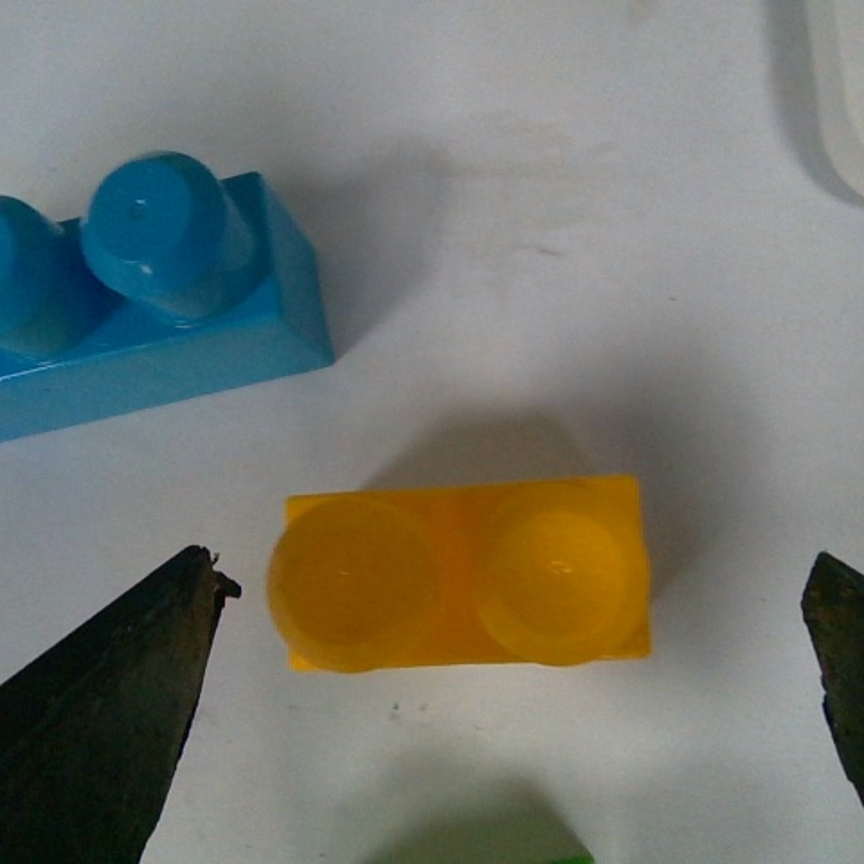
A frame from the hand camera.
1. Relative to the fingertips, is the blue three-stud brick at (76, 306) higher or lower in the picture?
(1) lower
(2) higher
2
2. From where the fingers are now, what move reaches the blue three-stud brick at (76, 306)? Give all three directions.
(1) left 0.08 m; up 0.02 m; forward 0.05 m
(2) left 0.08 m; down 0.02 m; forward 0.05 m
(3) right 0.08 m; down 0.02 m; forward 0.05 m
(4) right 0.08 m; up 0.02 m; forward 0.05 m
1
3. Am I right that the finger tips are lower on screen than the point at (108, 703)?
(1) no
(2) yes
1
